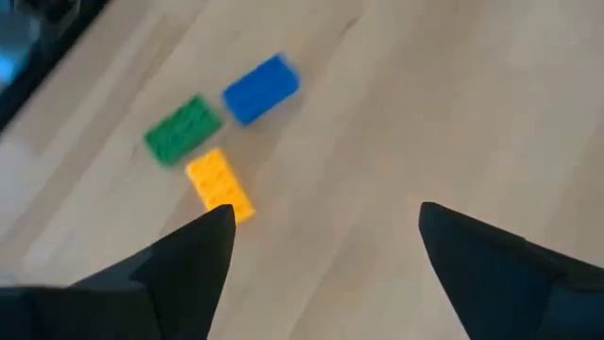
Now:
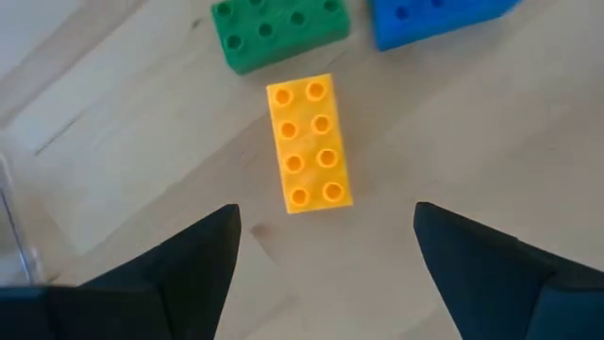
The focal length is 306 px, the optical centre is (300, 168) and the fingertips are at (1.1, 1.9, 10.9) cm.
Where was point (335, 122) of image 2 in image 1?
[228, 171]
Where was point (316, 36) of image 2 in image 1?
[204, 132]
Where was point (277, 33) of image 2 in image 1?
[182, 137]
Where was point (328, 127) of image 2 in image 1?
[226, 175]
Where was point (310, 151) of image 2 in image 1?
[219, 191]
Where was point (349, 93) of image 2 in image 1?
[233, 154]
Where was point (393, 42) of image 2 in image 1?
[247, 119]
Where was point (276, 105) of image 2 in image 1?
[193, 174]
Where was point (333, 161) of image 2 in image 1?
[235, 192]
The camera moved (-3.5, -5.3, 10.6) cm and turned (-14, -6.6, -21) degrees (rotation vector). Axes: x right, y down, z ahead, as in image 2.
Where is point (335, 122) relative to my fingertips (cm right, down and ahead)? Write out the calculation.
Same point in image 1: (228, 171)
Lens distortion: small
Corrected for the turn = (228, 171) rotated by (14, 6.6, 21) degrees = (279, 77)
Shift in x = 279 - 335 = -56 px
Pixels from centre = 279 - 300 = -21 px
Depth = (focal length · move right - pixels from centre · move ahead) / shift = (306 · (-3.5) - (-21) · 10.6) / (-56) = (-1071 - (-222.6)) / (-56) = -848.4 / (-56) = 15.2 cm
Right of the camera = (x - centre x) · depth / focal length = (335 - 300) · 15.2 / 306 = 1.7 cm
Down from the camera = (y - centre y) · depth / focal length = (122 - 168) · 15.2 / 306 = -2.3 cm
Offset = (right, down, depth) - fingertips = (1.7, -2.3, 15.2) - (1.1, 1.9, 10.9) = (0.6, -4.2, 4.3) cm
Would closing now pinch that exact spot? no
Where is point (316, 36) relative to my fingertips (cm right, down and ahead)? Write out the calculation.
Same point in image 1: (204, 132)
Lens distortion: small
Corrected for the turn = (204, 132) rotated by (14, 6.6, 21) degrees = (269, 28)
Shift in x = 269 - 316 = -47 px
Pixels from centre = 269 - 300 = -31 px
Depth = (focal length · move right - pixels from centre · move ahead) / shift = (306 · (-3.5) - (-31) · 10.6) / (-47) = (-1071 - (-328.6)) / (-47) = -742.4 / (-47) = 15.8 cm
Right of the camera = (x - centre x) · depth / focal length = (316 - 300) · 15.8 / 306 = 0.8 cm
Down from the camera = (y - centre y) · depth / focal length = (36 - 168) · 15.8 / 306 = -6.8 cm
Offset = (right, down, depth) - fingertips = (0.8, -6.8, 15.8) - (1.1, 1.9, 10.9) = (-0.3, -8.7, 4.9) cm
Would closing now pinch that exact spot? no
